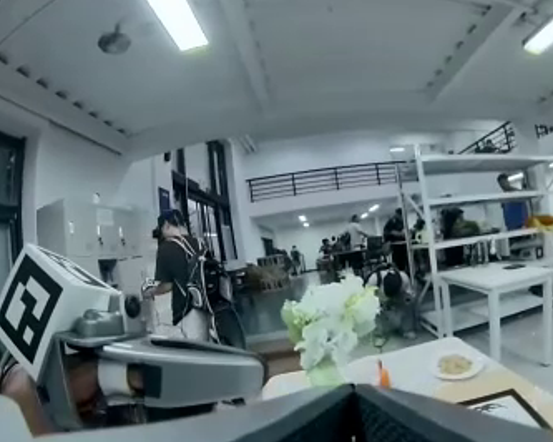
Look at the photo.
Query: How far does the small plate seen at (457, 364) lie from the point of view of this shot?
1. 0.433 meters
2. 1.352 meters
3. 0.633 meters
4. 0.925 meters
Result: 1
Query: Give the depth of point (318, 170) relative to the camera.
1. 7.687 meters
2. 4.345 meters
Result: 2
Query: distance from camera to point (138, 366)?
1. 0.278 meters
2. 0.134 meters
Result: 2
Query: How far back from the lens is point (515, 266)?
1. 0.845 meters
2. 1.351 meters
Result: 2
Query: Could you estimate how far point (507, 60) is from the camera?
1. 1.721 meters
2. 2.709 meters
3. 4.263 meters
Result: 1
Query: What's the depth of point (271, 414) in this frame?
1. 0.070 meters
2. 0.038 meters
Result: 1
